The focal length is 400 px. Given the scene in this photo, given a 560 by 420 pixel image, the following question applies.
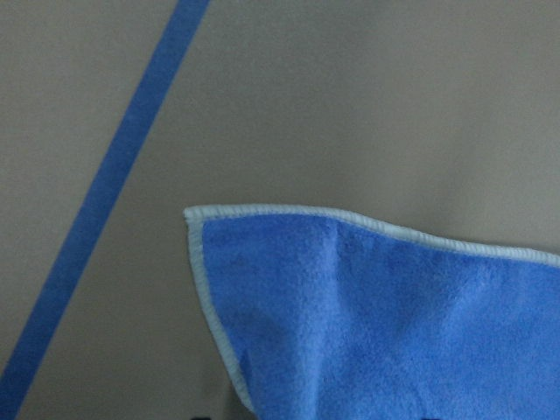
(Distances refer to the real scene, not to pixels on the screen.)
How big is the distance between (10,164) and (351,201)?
0.129 meters

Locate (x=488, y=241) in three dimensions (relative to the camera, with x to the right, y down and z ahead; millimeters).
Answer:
(102, 16, 199)

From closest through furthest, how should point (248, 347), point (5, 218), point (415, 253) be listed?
1. point (5, 218)
2. point (248, 347)
3. point (415, 253)

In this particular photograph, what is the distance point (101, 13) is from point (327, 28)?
85 mm

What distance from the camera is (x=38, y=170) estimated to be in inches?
5.50

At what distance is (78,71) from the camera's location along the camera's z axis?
14.0 cm

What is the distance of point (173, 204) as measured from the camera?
6.06 inches

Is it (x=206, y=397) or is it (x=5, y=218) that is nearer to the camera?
(x=5, y=218)

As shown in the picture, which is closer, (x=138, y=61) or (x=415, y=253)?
(x=138, y=61)

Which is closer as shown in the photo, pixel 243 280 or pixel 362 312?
pixel 243 280

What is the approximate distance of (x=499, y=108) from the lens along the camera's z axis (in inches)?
7.58

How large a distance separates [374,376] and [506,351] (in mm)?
78

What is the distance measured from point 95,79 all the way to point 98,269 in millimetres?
68

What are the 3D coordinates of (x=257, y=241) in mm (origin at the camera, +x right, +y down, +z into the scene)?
(-9, 13, 160)

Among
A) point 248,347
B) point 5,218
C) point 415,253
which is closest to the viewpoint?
point 5,218

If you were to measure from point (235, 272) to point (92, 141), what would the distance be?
0.071 metres

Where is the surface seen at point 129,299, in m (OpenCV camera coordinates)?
(-0.057, 0.034, 0.152)

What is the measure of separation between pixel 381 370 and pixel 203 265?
0.093 meters

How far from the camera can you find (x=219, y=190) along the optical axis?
0.158 meters

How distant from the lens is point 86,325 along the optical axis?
0.488ft

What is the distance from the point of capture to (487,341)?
202mm

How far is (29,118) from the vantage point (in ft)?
0.451

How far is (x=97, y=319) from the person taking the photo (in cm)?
15.0
